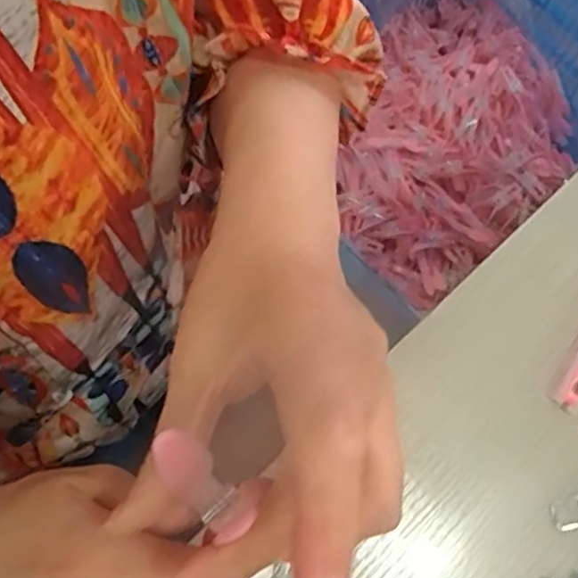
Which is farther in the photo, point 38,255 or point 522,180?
point 522,180

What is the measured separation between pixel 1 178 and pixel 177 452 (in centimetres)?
11.5

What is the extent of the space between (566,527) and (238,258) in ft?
0.66

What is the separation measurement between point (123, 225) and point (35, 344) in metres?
0.06

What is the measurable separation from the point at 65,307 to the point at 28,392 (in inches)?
2.46

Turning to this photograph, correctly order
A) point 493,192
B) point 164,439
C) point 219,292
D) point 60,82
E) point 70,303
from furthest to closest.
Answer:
point 493,192
point 70,303
point 60,82
point 219,292
point 164,439

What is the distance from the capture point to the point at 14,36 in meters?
0.22

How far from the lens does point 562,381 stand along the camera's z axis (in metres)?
0.32

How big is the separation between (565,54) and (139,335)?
3.336 feet

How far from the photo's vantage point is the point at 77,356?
1.024 ft

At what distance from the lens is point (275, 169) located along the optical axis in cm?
26.1

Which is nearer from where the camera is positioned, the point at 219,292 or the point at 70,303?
the point at 219,292

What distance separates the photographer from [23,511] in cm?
25.4

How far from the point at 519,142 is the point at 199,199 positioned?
699 mm

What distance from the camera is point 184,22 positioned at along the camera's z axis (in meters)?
0.28

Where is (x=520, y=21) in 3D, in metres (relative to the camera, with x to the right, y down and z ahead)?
(0.386, -0.443, 1.152)

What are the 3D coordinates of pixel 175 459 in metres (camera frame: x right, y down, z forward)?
(-0.033, 0.049, 0.193)

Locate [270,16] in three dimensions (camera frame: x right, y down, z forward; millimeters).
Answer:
(-8, -122, 316)

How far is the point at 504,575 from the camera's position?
29.8cm

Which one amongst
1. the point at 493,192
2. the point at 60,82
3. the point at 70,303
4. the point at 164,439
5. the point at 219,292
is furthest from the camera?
the point at 493,192

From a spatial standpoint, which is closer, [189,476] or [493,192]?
[189,476]

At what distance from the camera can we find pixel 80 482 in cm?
25.2

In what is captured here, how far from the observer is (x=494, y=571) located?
11.75 inches
